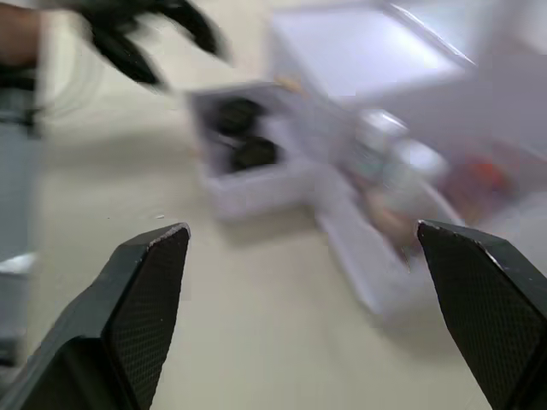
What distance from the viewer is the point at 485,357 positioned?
71 millimetres

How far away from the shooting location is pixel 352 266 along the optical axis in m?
0.27

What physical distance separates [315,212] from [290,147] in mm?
81

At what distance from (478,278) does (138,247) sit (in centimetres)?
7.5

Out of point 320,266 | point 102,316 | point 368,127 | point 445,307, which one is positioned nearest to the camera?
point 102,316

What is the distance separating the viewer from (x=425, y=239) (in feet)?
0.32

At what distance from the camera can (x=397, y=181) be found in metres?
0.22

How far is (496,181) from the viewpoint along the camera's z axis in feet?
1.03

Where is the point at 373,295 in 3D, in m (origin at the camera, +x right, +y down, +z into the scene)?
(0.073, 0.071, 0.248)

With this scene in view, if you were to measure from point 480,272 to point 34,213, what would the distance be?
0.38 metres

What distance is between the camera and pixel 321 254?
302 mm

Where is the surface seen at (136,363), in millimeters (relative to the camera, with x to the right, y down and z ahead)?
(-26, 31, 63)

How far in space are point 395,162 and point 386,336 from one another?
13.3cm

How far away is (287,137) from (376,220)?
0.17 metres

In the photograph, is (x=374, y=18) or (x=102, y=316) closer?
(x=102, y=316)

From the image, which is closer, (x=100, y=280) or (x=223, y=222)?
(x=100, y=280)

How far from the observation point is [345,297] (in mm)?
277

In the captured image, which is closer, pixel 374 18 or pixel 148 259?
pixel 148 259

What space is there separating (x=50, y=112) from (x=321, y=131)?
0.36m

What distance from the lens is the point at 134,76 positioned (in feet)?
0.92

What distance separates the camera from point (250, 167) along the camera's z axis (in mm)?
318

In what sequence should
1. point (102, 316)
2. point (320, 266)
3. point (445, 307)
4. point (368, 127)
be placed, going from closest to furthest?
point (102, 316) → point (445, 307) → point (368, 127) → point (320, 266)

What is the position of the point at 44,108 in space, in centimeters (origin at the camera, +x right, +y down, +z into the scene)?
(-29.5, -11.9, 42.7)
